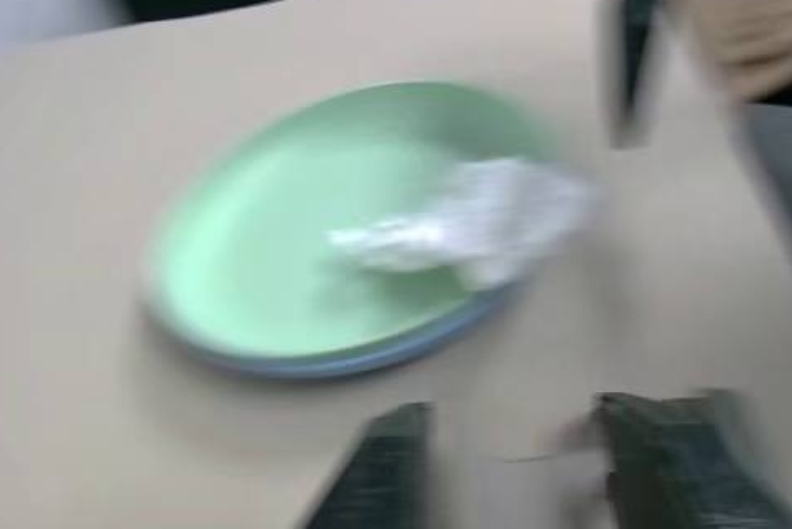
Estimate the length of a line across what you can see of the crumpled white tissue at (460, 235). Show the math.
True size ≈ 7.9 cm
Edges: (395, 271), (575, 174)
Apparent size = sqrt((575 - 395)^2 + (271 - 174)^2) = 204 px
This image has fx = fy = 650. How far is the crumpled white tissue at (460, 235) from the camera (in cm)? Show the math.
Depth = focal length * true size / apparent size = 650 * 7.9 / 204 = 25.2 cm
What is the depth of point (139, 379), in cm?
29.0
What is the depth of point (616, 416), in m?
0.092
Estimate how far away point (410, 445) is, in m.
0.080
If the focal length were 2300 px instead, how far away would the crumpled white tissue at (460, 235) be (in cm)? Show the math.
Depth = focal length * true size / apparent size = 2300 * 7.9 / 204 = 89.1 cm
